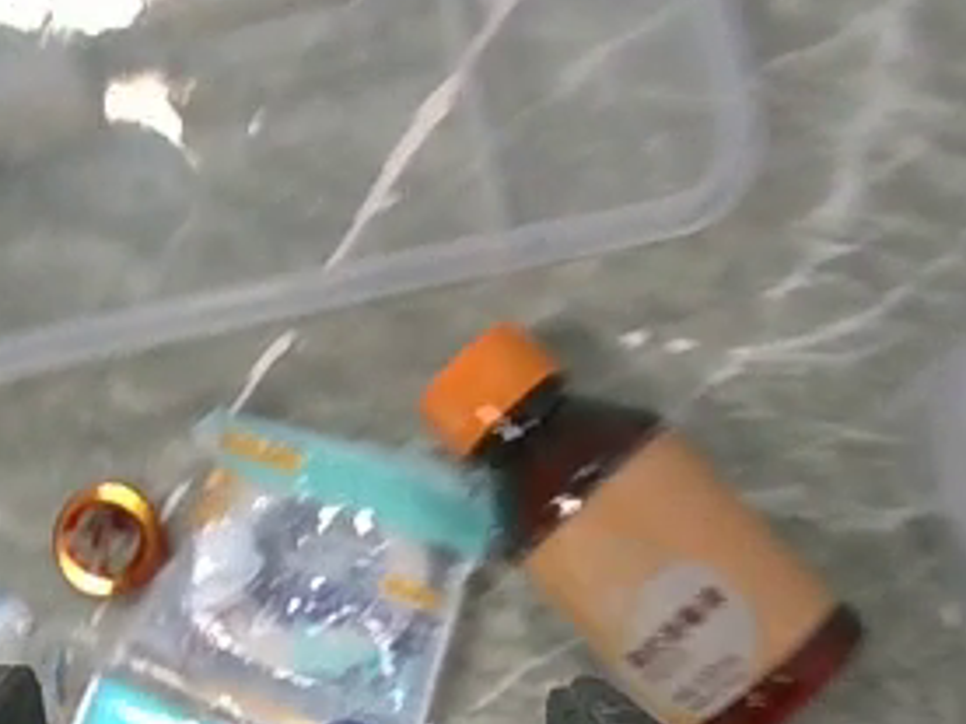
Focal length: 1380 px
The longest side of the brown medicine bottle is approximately 9.7 cm.
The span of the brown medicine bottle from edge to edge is 4.1 cm.
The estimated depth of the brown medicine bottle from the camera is 26.6 cm.
